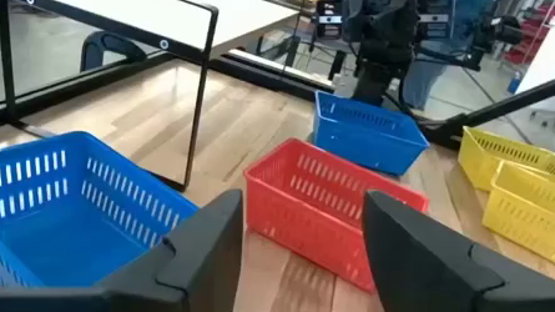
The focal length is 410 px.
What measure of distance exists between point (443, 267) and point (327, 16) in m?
0.57

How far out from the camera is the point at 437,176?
596 mm

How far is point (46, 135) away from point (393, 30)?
0.46 m

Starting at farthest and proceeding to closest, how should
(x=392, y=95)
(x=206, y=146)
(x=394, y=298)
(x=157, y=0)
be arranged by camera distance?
1. (x=392, y=95)
2. (x=206, y=146)
3. (x=157, y=0)
4. (x=394, y=298)

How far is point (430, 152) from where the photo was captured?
67.2cm

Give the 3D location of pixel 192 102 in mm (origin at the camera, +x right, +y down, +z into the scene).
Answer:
(-125, -78, 592)

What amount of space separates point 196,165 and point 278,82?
0.35 m

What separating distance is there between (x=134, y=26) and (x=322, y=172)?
0.23m

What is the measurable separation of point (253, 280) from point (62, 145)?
18.6cm

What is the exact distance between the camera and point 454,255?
0.07 meters

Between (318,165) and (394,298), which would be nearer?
(394,298)

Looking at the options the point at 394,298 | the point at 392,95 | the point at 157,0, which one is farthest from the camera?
the point at 392,95

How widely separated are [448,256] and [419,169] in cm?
56.1

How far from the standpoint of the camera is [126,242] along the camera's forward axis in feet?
1.04

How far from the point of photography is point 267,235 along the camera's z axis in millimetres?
369

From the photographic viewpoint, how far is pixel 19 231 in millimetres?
297

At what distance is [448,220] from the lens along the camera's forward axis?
491mm

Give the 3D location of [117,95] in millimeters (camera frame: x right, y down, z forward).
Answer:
(-219, -83, 546)

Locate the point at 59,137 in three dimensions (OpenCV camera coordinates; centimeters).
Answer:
(-17.2, -1.4, 31.5)

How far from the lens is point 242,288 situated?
31.1 centimetres

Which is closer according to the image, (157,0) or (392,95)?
(157,0)

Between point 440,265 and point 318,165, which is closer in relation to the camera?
point 440,265

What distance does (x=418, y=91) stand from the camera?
72.1 cm
